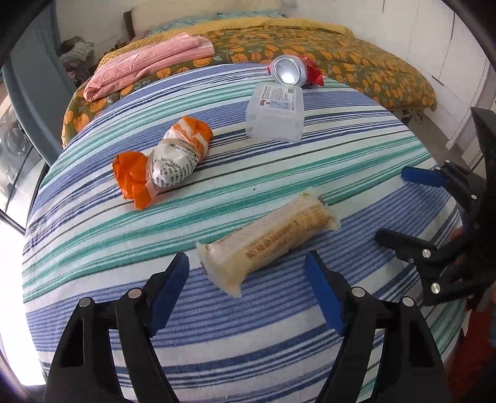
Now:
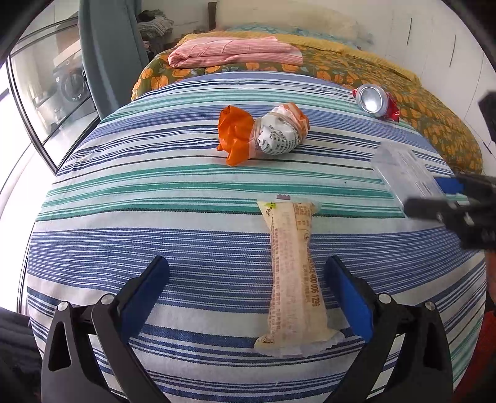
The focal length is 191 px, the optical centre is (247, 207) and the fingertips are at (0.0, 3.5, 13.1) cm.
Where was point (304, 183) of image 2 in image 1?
[208, 206]
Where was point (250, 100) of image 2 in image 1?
[157, 119]
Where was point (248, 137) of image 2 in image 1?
[145, 178]
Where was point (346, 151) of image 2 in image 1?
[259, 145]
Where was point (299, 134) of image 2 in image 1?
[194, 152]
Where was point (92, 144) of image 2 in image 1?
[38, 215]
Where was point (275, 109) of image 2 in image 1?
[167, 134]
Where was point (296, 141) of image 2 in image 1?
[193, 162]
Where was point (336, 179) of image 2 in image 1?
[245, 188]
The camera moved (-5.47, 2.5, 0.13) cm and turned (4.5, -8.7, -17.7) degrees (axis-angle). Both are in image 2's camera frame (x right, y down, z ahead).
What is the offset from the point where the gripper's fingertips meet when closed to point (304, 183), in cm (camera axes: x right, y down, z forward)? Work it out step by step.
Same point in image 1: (208, 206)
Lens distortion: small
Corrected for the turn = (208, 206) rotated by (-4.5, 8.7, 17.7) degrees = (237, 213)
Disparity in x = 237 - 304 = -67 px
Pixels from centre = 237 - 247 = -10 px
Depth = (focal length * move right - pixels from centre * move ahead) / disparity = (191 * (-5.47) - (-10) * 0.13) / (-67) = (-1044.77 - (-1.3)) / (-67) = -1043.47 / (-67) = 15.6 cm
Right of the camera ~ 4.8 cm
Down from the camera ~ -2.1 cm
From the fingertips = (right, down, depth) - fingertips = (4.8, -2.1, 15.6) - (0.0, 3.5, 13.1) = (4.8, -5.6, 2.5) cm
Is that point where the fingertips would close? no
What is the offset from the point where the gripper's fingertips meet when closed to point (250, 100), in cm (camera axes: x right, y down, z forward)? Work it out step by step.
Same point in image 1: (157, 119)
Lens distortion: too large to triangulate
Estimated depth ~ 25.0 cm
Right of the camera ~ 0.4 cm
Down from the camera ~ -15.8 cm
From the fingertips = (right, down, depth) - fingertips = (0.4, -15.8, 25.0) - (0.0, 3.5, 13.1) = (0.4, -19.3, 11.9) cm
Is that point where the fingertips would close? no
